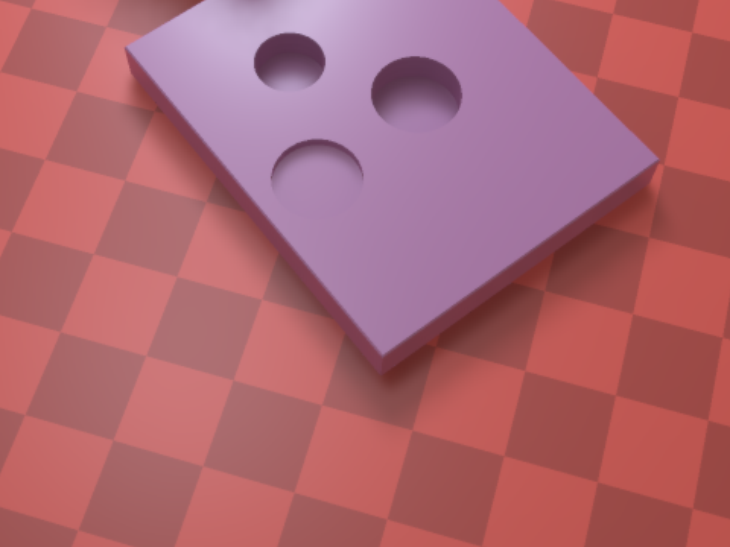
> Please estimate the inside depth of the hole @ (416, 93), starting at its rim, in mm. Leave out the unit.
10
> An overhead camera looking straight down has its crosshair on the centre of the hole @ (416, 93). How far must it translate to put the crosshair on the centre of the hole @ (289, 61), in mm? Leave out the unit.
39
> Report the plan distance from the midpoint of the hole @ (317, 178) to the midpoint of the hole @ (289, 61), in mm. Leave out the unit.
41
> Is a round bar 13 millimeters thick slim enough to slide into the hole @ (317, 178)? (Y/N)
Y
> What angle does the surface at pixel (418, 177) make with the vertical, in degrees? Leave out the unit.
90
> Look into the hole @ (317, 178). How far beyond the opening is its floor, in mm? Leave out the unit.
3
